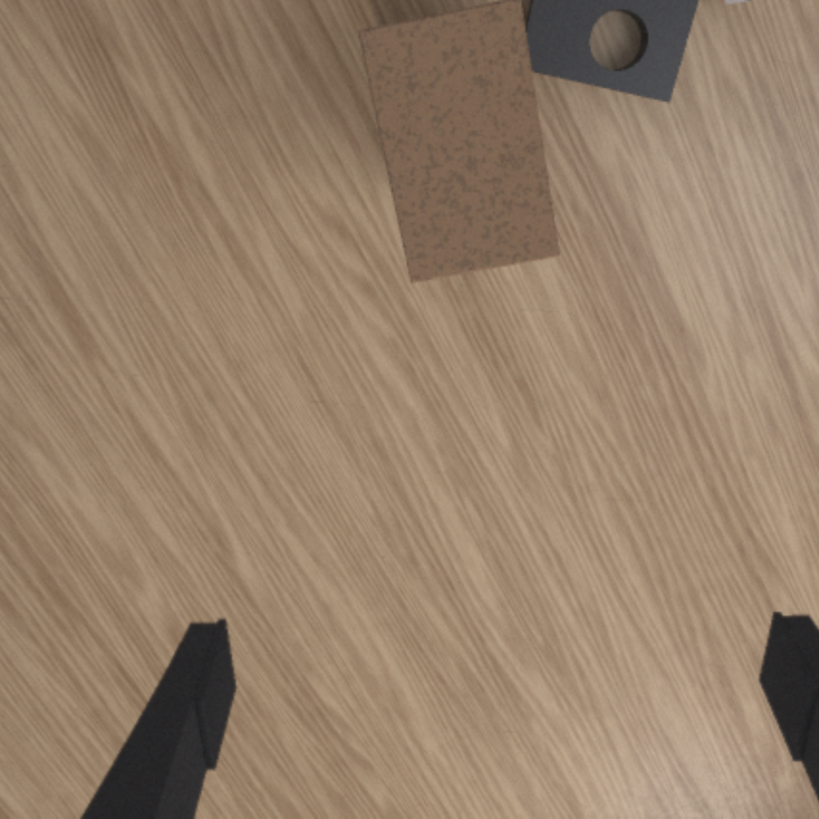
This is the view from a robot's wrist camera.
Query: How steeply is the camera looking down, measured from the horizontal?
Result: 67°
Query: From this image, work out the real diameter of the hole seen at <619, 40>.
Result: 3.3 centimetres
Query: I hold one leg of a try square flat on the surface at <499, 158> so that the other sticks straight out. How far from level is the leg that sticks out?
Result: 90°
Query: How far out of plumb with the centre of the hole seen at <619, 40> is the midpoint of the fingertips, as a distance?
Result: 13.0 centimetres
